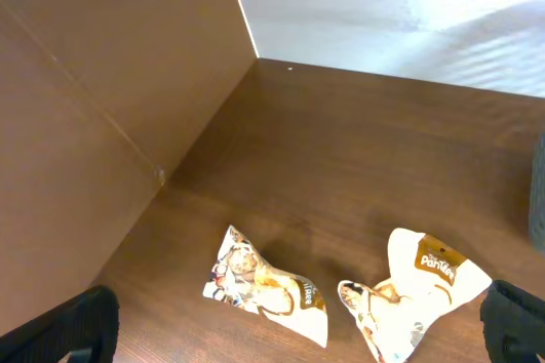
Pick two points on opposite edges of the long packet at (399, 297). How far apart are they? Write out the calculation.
True size ≈ 17.5 cm
Opposite edges: (362, 333), (451, 248)
Apparent size = √((451 - 362)² + (333 - 248)²) = 123 px
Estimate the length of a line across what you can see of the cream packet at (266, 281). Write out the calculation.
True size ≈ 18.3 cm
Opposite edges: (216, 260), (325, 306)
Apparent size = √((325 - 216)² + (306 - 260)²) = 118 px
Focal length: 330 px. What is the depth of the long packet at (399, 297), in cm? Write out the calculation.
Depth = focal length × true size / apparent size = 330 × 17.5 / 123 = 47.0 cm
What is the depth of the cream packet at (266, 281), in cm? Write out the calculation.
Depth = focal length × true size / apparent size = 330 × 18.3 / 118 = 51.2 cm
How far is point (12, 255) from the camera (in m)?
0.472
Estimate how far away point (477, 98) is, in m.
0.684
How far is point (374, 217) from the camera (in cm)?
57.5
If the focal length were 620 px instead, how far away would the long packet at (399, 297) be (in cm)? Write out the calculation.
Depth = focal length × true size / apparent size = 620 × 17.5 / 123 = 88.2 cm
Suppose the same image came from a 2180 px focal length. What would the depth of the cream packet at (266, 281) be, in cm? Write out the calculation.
Depth = focal length × true size / apparent size = 2180 × 18.3 / 118 = 338.1 cm
